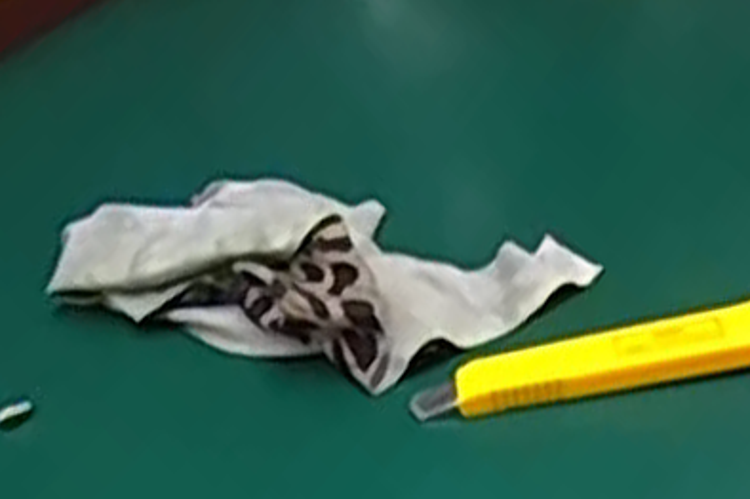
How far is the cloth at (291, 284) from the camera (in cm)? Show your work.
Edge pixels: (61, 233), (518, 325)
Actual size ≈ 14.4 cm
Size in pixels = √((518 − 61)² + (325 − 233)²) = 466 px
Focal length ≈ 1450 px
Depth = focal length × actual size / size in pixels = 1450 × 14.4 / 466 = 44.8 cm
